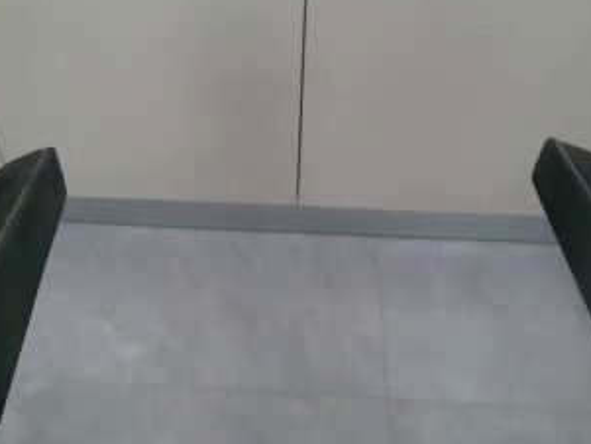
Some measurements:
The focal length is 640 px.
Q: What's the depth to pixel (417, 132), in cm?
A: 78.6 cm
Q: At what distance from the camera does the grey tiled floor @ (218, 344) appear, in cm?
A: 85.4 cm
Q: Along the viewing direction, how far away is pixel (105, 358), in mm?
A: 831 mm
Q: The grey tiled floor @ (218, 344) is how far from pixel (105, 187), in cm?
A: 26.5 cm
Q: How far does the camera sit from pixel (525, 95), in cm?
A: 74.1 cm
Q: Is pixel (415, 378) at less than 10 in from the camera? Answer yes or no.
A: no
